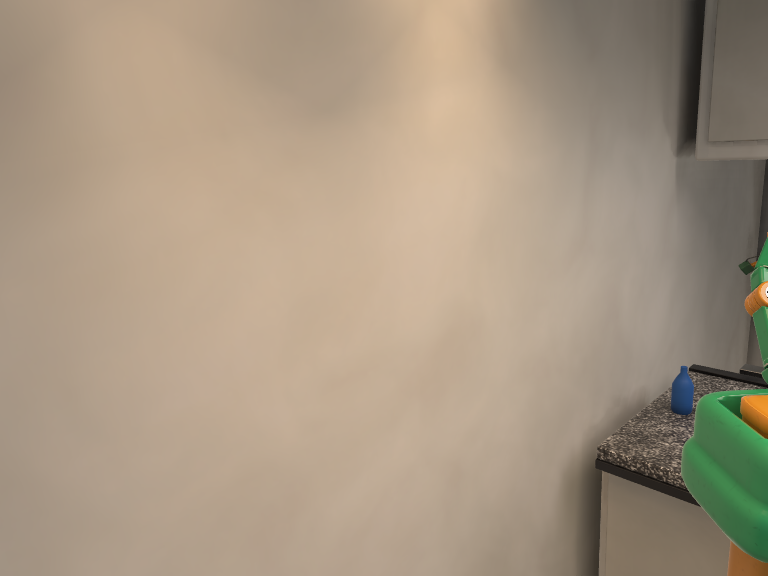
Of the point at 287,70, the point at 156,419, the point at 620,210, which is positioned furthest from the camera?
the point at 620,210

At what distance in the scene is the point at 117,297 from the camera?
779 millimetres

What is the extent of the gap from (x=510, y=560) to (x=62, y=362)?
1334 mm

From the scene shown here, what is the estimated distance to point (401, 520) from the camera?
1.26 metres

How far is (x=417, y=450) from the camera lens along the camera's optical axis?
1265 millimetres

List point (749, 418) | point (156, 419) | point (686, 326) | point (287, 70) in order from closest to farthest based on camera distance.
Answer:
1. point (156, 419)
2. point (287, 70)
3. point (749, 418)
4. point (686, 326)

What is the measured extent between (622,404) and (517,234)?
0.94 m

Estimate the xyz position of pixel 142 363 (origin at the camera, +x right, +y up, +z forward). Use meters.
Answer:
(-0.339, -0.106, 0.815)

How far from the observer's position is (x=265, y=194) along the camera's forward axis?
0.92 m

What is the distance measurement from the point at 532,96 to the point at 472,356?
2.093 ft

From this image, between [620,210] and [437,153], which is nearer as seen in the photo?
[437,153]

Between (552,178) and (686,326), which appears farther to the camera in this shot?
(686,326)

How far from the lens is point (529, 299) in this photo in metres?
1.50

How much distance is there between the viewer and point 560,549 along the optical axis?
1825mm

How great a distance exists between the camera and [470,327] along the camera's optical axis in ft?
4.40

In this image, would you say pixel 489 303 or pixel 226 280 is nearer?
pixel 226 280

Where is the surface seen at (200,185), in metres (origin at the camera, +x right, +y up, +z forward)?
(-0.265, 0.148, 0.840)

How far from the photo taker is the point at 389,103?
107.4 centimetres

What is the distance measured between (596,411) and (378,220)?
3.847ft

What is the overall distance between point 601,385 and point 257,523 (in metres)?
1.28

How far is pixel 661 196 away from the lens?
201.3 centimetres

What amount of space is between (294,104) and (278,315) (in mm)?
343

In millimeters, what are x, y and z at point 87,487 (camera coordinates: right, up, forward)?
(-401, -270, 785)
